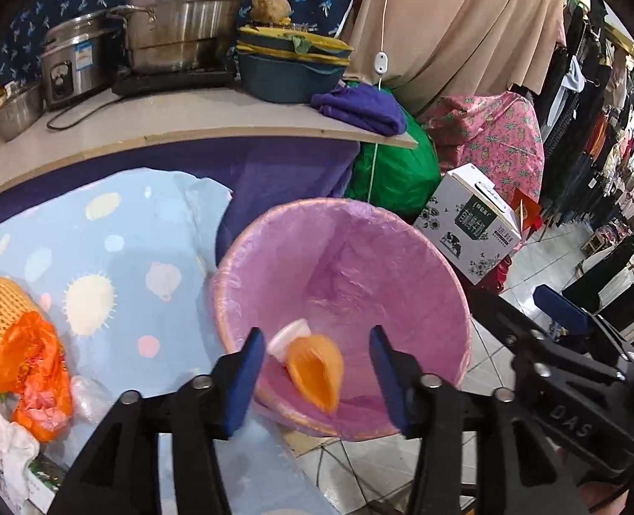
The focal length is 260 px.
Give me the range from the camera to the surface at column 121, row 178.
It's 27.0 cm away.
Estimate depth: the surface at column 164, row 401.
Roughly 6.6 cm.
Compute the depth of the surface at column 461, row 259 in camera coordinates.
It's roughly 67.9 cm from the lens.
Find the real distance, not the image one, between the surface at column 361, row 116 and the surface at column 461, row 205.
Somewhere around 38.4 cm.
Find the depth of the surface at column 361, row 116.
Somewhere near 42.1 cm.
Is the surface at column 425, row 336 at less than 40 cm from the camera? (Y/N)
Y
